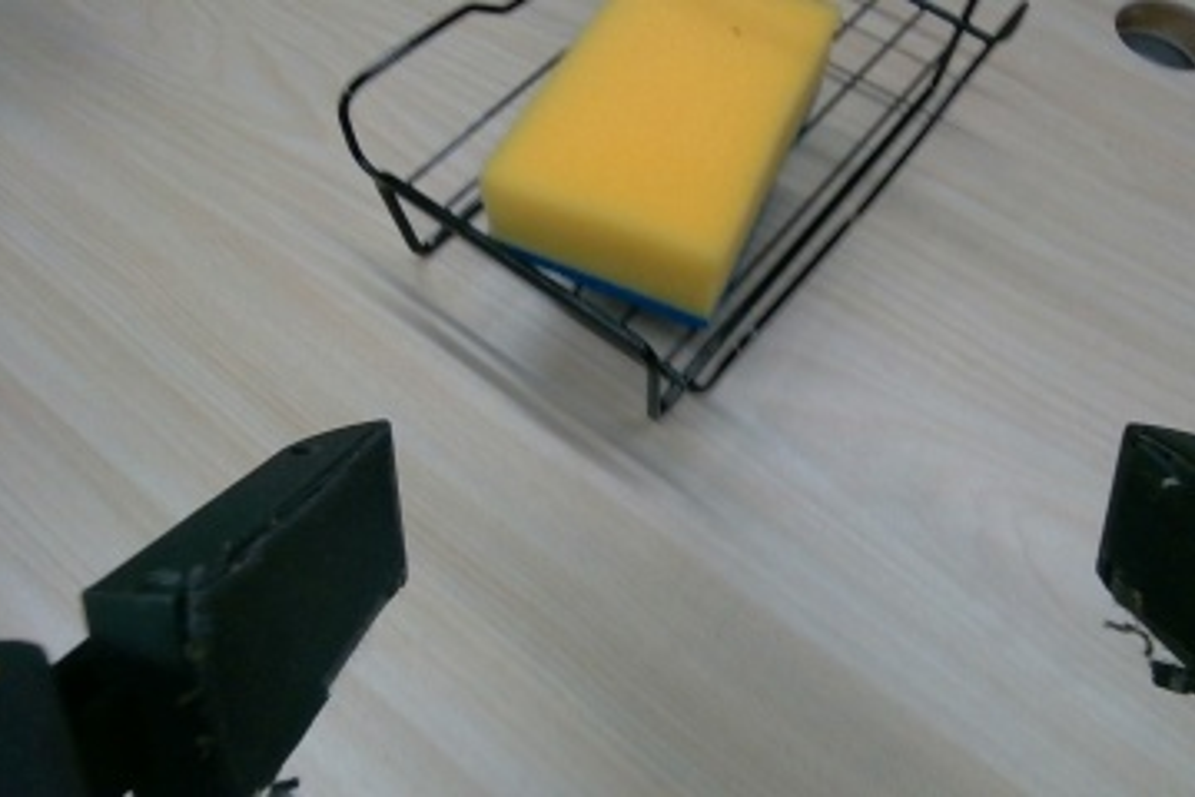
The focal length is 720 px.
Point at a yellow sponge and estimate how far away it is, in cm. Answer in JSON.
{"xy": [632, 167], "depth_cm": 19.2}
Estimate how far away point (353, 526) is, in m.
0.077
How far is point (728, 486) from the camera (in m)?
0.225
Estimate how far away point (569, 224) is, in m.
0.190
